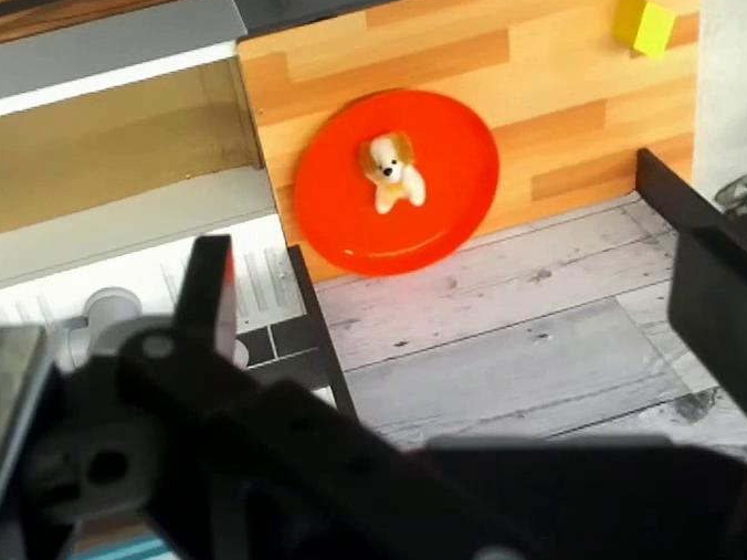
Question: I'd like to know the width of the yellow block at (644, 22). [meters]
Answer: 0.049 m.

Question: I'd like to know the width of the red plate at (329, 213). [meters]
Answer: 0.187 m.

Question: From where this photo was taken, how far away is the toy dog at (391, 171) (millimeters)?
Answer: 674 mm.

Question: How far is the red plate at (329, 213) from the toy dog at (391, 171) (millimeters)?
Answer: 72 mm.

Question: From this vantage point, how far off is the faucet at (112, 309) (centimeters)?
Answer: 70.7 cm.

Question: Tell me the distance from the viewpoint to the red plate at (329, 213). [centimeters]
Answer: 70.9 cm.

